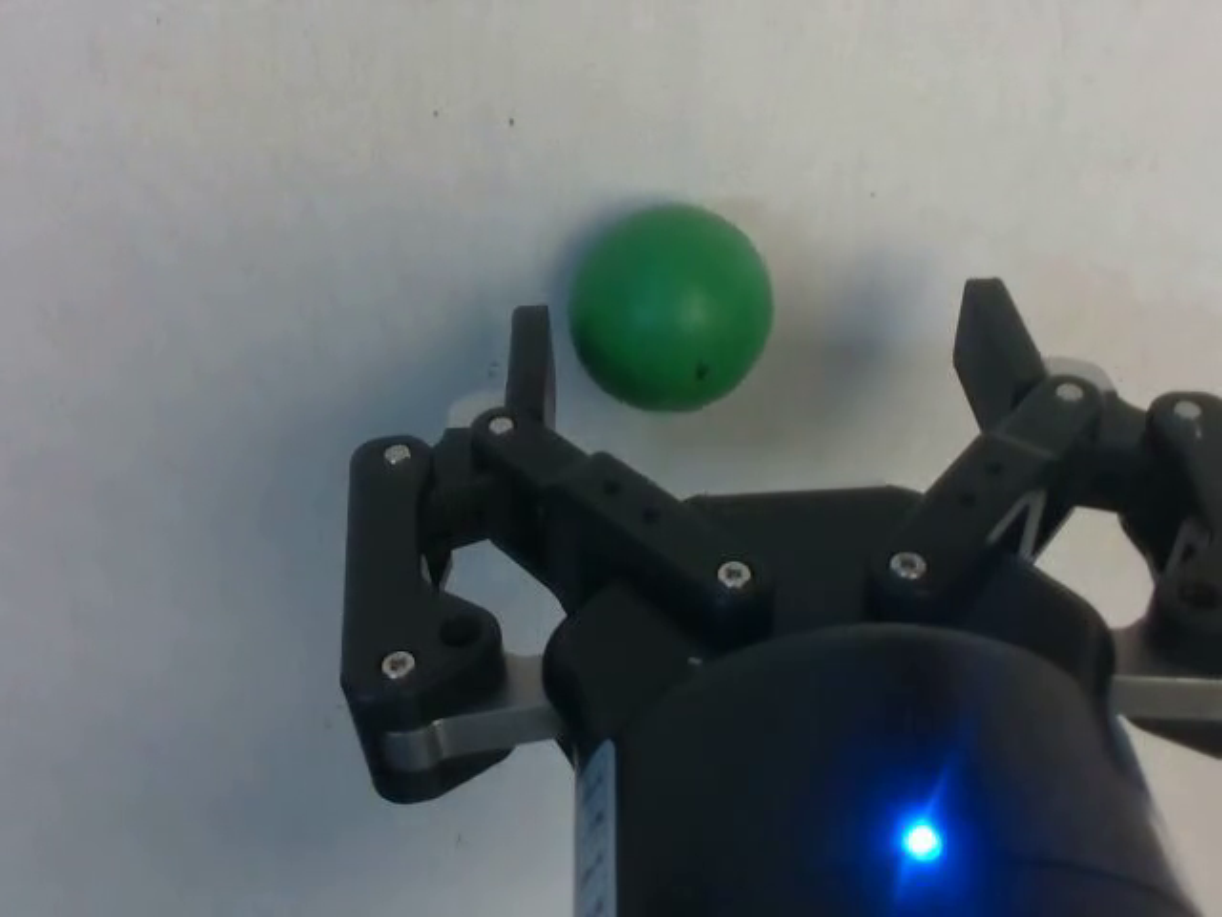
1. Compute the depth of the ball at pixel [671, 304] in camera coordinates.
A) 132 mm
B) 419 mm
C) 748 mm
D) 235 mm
D)
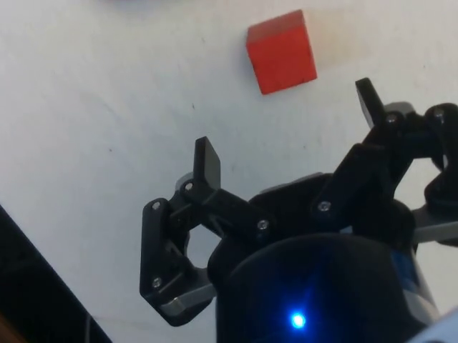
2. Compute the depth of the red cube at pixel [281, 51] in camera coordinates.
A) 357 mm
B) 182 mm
A)
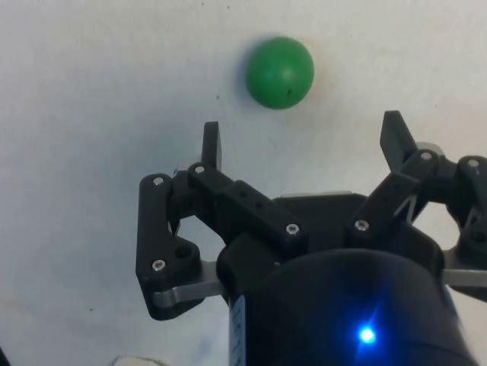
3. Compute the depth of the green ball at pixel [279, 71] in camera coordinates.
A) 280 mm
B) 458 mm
A)
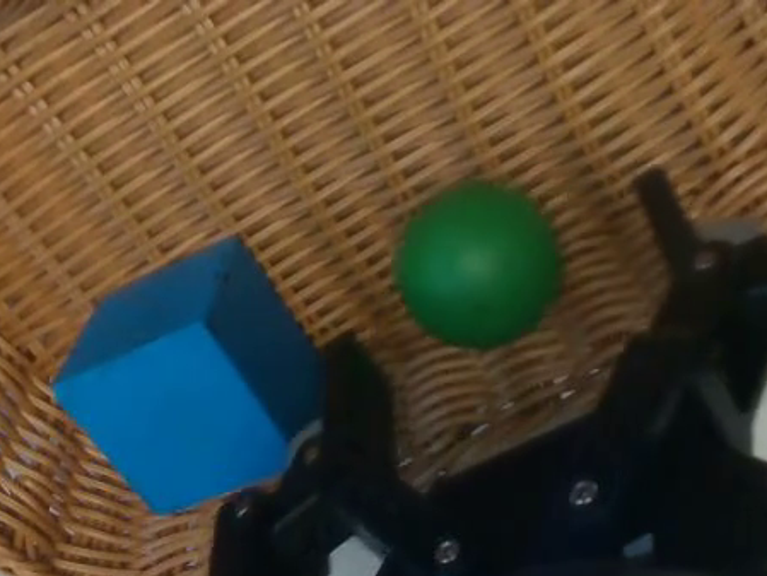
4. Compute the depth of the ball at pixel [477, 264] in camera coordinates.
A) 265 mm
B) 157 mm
A)
